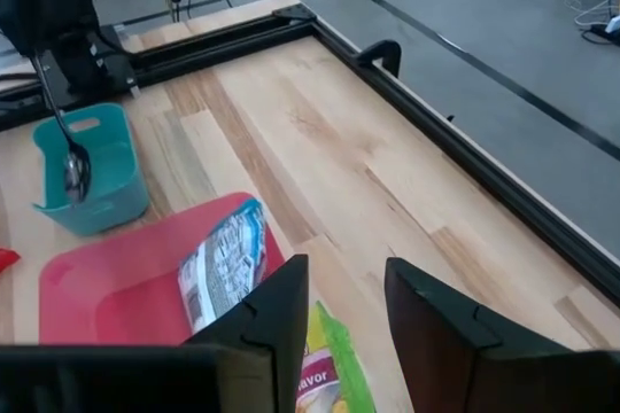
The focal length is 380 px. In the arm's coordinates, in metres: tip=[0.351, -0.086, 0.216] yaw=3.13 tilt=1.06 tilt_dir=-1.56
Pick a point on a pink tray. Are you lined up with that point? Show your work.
Pink tray: pixel (110, 294)
Spot straight below the gripper: (340, 391)
Offset right in the picture ~ -0.215 m
Offset up in the picture ~ 0.111 m
Picture right, in the arm's axes = (cos(yaw), sin(yaw)) = (cos(3.13), sin(3.13)) = (-1.000, 0.012)
Picture up, in the arm's axes = (-sin(yaw), cos(yaw)) = (-0.012, -1.000)
Move = offset right * picture right + offset up * picture up = -0.215 * (-1.000, 0.012) + 0.111 * (-0.012, -1.000) = (0.214, -0.114) m
Target = tip + move = (0.351, -0.086) + (0.214, -0.114) = (0.565, -0.200) m
Distance to move = sqrt(0.214**2 + (-0.114)**2) = 0.242 m
Lined up (within 0.02 m)? 0.242 >= 0.02, so no
